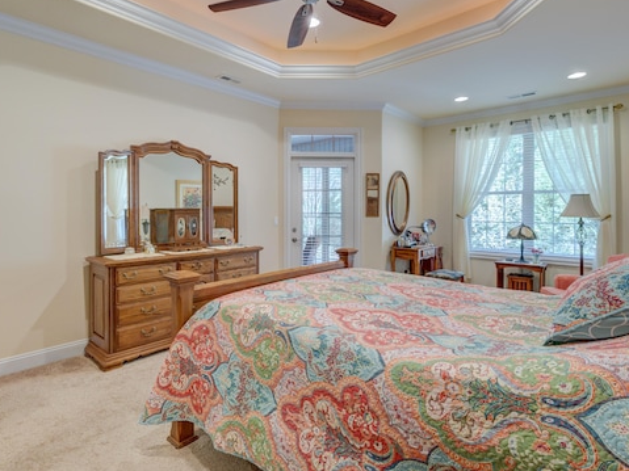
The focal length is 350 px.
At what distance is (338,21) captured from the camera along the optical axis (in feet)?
10.4

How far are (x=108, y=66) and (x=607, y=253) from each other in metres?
5.74

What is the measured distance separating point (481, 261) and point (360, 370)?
4665 mm

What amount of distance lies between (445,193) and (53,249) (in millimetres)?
5120

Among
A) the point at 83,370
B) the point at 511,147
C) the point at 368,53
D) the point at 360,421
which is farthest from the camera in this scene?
the point at 511,147

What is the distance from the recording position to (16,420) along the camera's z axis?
6.82 ft

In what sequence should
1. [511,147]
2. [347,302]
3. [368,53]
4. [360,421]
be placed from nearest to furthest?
[360,421], [347,302], [368,53], [511,147]

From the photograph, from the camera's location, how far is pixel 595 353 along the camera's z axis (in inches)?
43.0

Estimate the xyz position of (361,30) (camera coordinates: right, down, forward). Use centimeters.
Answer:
(45, -199, 336)

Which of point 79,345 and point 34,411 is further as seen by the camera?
point 79,345

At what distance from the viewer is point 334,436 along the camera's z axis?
1332mm

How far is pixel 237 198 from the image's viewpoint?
4159 mm

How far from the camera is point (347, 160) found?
15.9ft

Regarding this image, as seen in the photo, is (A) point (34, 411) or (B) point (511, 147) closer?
(A) point (34, 411)

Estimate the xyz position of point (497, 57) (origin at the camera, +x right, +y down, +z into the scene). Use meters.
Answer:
(1.72, -1.70, 3.35)

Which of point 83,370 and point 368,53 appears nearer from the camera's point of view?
point 83,370

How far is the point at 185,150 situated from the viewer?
3.58 metres

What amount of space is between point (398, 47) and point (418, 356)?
3.25m

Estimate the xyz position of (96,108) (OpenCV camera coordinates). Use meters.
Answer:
(-1.97, -1.15, 3.01)

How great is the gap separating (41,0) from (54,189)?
1395mm

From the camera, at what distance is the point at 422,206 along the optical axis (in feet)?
19.2

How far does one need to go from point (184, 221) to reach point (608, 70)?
464cm

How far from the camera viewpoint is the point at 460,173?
538cm
